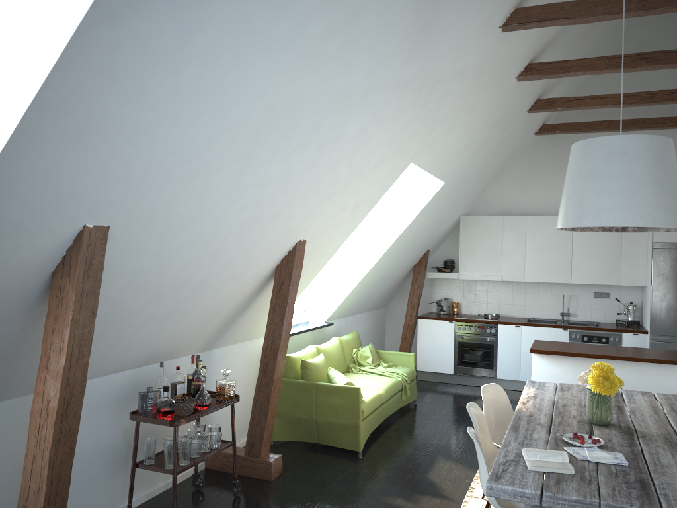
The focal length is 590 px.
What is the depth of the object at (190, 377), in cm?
420.3
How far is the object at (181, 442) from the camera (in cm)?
397.2
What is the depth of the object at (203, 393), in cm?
388.8
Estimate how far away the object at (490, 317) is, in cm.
835.7
